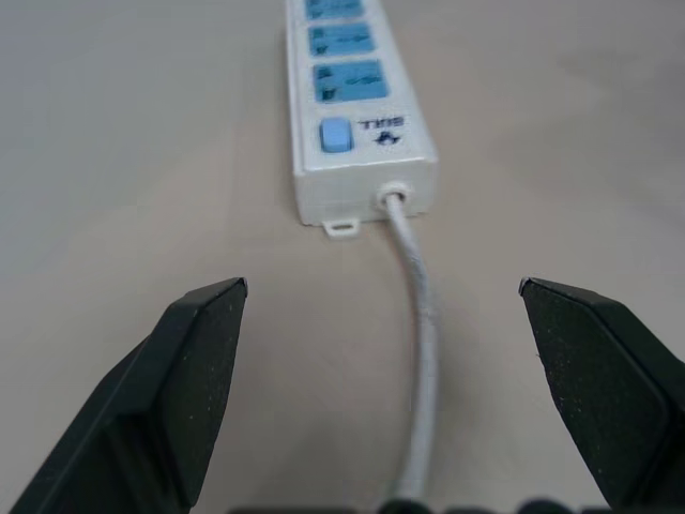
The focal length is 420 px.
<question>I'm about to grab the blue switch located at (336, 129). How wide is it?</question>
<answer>approximately 1.2 cm</answer>
